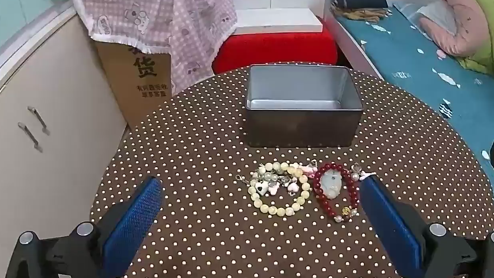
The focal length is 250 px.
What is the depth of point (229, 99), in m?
0.397
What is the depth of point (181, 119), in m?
0.366
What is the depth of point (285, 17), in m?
1.456
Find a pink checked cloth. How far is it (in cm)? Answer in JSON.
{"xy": [155, 9], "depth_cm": 76.2}
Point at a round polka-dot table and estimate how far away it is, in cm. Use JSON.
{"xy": [222, 261], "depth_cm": 21.5}
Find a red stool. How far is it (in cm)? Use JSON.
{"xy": [276, 51], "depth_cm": 141.3}
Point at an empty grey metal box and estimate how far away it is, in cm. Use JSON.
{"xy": [302, 111], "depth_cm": 28.2}
